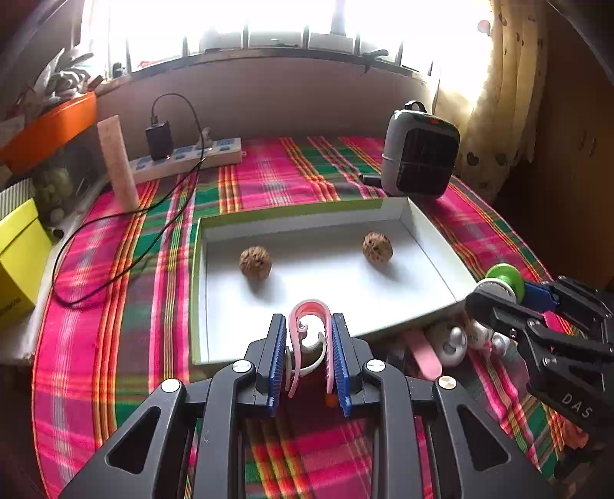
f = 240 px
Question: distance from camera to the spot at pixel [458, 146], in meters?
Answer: Approximately 0.263 m

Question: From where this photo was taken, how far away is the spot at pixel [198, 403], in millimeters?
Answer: Approximately 62 mm

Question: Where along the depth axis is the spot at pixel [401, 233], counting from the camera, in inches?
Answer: Approximately 10.6 in

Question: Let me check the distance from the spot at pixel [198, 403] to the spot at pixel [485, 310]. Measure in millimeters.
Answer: Approximately 149 mm

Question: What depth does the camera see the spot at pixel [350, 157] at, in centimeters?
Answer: Approximately 42.6 cm

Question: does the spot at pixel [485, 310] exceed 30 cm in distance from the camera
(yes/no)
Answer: No

